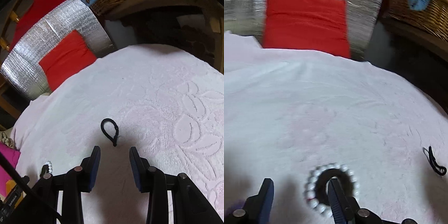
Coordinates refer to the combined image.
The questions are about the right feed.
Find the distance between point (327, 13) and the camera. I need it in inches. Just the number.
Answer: 27.3
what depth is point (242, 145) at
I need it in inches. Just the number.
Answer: 7.1
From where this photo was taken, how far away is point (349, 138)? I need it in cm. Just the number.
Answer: 24.4
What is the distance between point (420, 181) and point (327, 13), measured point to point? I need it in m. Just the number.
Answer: 0.769
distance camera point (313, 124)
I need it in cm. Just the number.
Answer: 24.6
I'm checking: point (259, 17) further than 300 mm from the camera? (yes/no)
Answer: yes
